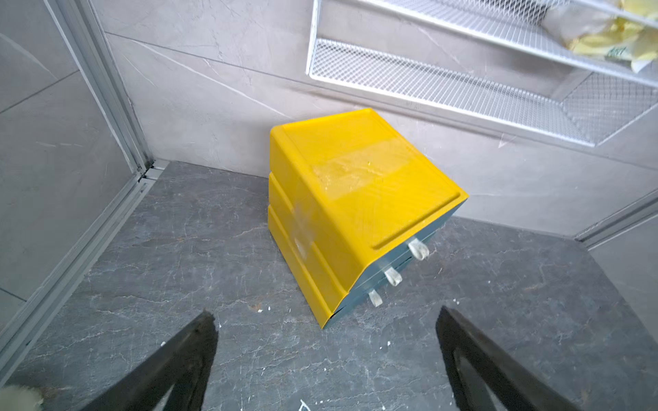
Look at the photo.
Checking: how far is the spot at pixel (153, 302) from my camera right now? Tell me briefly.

The spot at pixel (153, 302) sits about 34.2 centimeters away.

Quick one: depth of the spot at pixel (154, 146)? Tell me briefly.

Roughly 50.9 centimeters from the viewpoint.

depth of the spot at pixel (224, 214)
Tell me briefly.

Close to 45.9 centimeters.

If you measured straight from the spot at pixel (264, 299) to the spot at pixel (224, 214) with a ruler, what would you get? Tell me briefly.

Around 17.9 centimeters.

